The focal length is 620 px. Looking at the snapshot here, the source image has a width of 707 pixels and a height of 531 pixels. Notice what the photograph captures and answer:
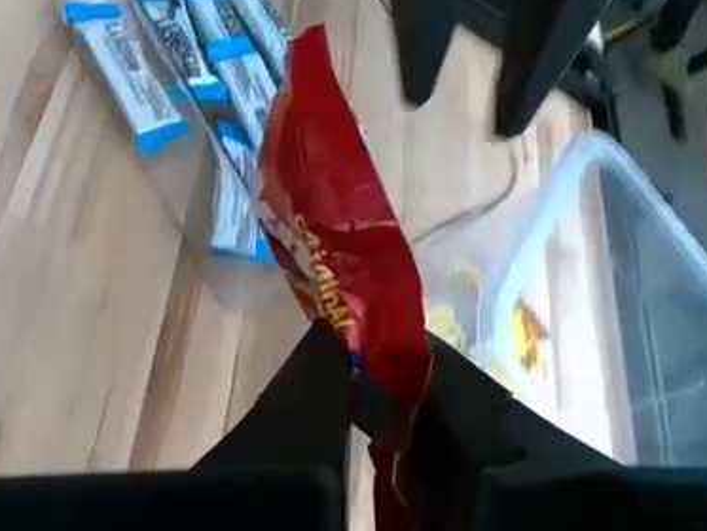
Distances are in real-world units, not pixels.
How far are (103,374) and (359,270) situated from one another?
0.772 ft

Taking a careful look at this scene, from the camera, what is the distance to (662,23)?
295.5 cm

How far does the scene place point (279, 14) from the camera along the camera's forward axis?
0.425 meters

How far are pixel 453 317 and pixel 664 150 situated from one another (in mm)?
2822

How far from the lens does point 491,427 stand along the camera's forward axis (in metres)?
0.068

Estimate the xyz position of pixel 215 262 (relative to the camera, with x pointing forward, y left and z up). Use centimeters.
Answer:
(34.5, 7.9, 0.2)

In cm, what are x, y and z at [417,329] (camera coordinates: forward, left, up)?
(9.2, -0.9, -0.9)

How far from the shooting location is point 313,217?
0.314ft

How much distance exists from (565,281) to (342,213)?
1.593 ft

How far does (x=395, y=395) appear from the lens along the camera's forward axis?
0.284 ft

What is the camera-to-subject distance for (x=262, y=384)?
33.8cm

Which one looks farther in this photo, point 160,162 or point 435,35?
point 160,162

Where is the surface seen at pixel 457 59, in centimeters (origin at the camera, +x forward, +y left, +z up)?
(55.9, -9.4, 18.8)

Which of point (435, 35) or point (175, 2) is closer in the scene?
point (435, 35)

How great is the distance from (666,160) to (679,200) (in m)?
0.198

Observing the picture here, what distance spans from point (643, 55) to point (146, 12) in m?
3.246

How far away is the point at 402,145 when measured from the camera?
47.5 cm

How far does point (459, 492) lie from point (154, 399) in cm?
26.4

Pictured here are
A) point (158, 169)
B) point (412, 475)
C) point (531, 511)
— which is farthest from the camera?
point (158, 169)

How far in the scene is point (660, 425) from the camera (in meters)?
0.487

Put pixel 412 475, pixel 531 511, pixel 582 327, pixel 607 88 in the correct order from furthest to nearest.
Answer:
1. pixel 607 88
2. pixel 582 327
3. pixel 412 475
4. pixel 531 511

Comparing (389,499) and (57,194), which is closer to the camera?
(389,499)

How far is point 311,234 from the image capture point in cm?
9.6
